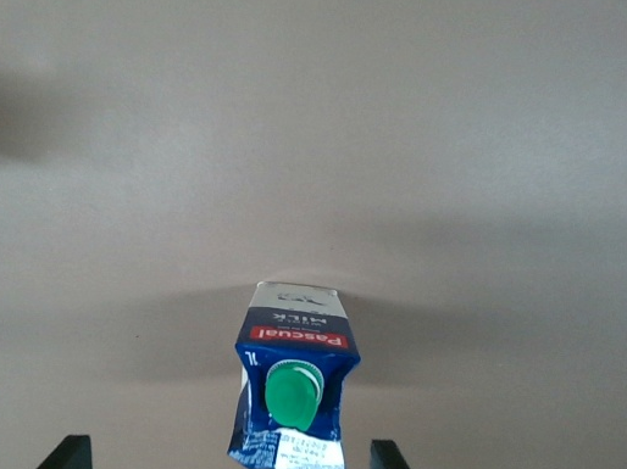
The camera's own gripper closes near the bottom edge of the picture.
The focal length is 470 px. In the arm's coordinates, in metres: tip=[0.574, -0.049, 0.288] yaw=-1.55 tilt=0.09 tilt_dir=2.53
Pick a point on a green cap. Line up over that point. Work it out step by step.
Green cap: pixel (294, 381)
Spot straight below the gripper: (252, 368)
Gap right in the picture ≈ 0.023 m
Gap up in the picture ≈ -0.003 m
Picture right, in the arm's axes = (cos(yaw), sin(yaw)) = (cos(-1.55), sin(-1.55)) = (0.021, -1.000)
Picture up, in the arm's axes = (-sin(yaw), cos(yaw)) = (1.000, 0.021)
Move = gap right · picture right + gap up · picture up = 0.023 · (0.021, -1.000) + (-0.003) · (1.000, 0.021) = (-0.003, -0.023) m
New position = tip + move = (0.574, -0.049) + (-0.003, -0.023) = (0.571, -0.072) m
Distance to move = √((-0.003)² + (-0.023)²) = 0.023 m
Already lined up (within 0.02 m)? 0.023 ≥ 0.02, so no
